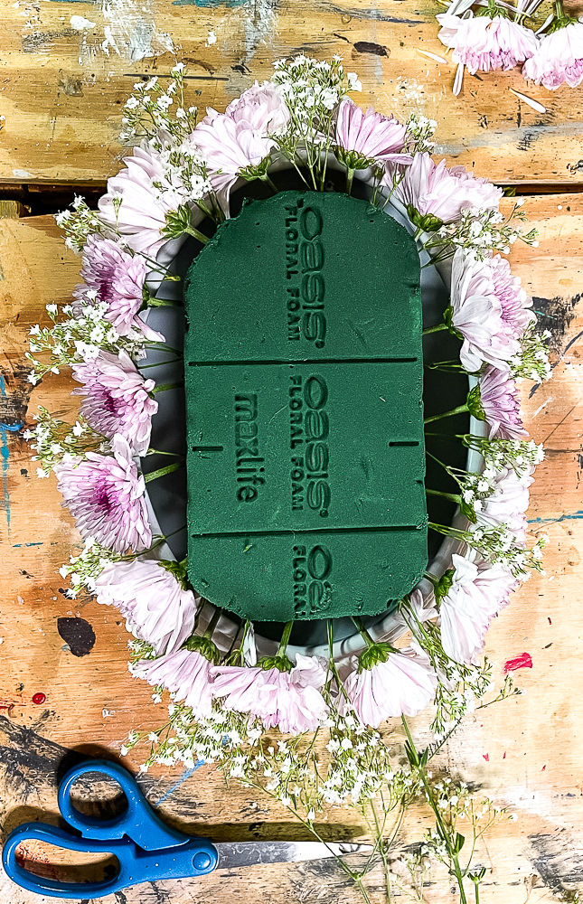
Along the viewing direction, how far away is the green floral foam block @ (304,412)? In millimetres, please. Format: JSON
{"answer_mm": 416}
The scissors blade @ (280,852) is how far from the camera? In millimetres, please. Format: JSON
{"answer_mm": 508}
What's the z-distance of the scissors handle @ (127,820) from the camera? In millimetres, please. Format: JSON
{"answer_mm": 492}
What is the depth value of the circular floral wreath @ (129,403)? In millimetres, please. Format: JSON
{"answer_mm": 394}
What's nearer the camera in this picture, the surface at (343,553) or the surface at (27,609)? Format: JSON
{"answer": "surface at (343,553)"}
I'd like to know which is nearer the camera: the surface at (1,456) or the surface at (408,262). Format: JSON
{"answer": "surface at (408,262)"}
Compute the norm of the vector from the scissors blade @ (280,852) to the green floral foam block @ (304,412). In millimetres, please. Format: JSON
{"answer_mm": 253}
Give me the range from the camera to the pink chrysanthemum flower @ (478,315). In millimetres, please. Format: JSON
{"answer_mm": 393}
